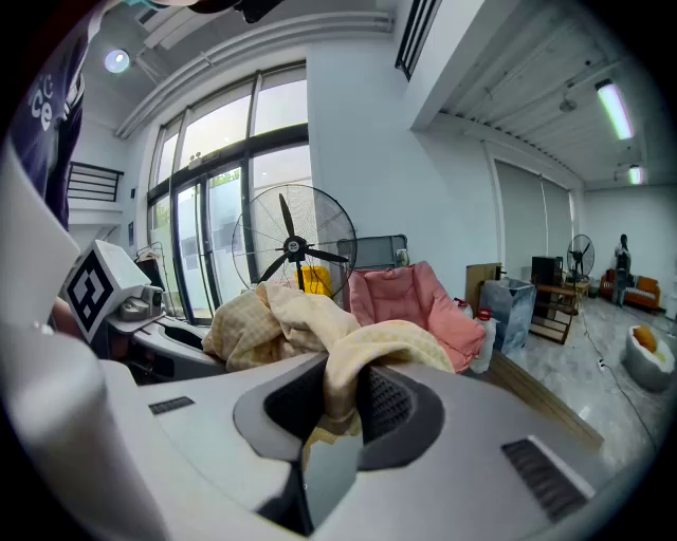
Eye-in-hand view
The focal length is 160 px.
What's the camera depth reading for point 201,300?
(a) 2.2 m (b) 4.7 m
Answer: a
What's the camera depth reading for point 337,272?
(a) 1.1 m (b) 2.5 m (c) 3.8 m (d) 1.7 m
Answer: d
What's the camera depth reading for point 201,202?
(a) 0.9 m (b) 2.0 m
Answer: b
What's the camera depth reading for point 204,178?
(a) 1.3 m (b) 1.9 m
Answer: b
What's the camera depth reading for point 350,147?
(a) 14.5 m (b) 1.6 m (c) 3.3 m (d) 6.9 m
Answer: b
